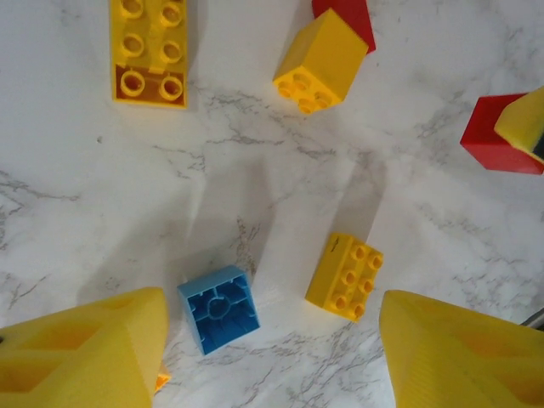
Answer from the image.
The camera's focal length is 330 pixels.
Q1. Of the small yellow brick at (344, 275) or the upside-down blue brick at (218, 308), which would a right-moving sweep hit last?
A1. the small yellow brick

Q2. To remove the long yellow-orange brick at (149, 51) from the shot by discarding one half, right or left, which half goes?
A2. left

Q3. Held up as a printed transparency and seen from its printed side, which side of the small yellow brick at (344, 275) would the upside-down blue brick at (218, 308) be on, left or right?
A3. left

